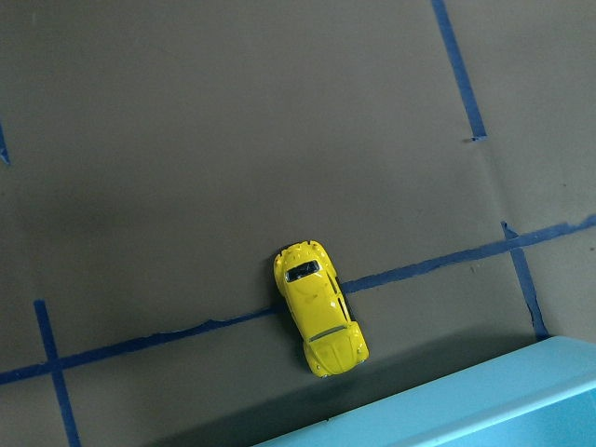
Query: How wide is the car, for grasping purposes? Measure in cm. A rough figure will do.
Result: about 4 cm
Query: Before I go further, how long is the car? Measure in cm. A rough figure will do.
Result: about 11 cm
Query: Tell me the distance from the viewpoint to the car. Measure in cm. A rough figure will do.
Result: about 32 cm
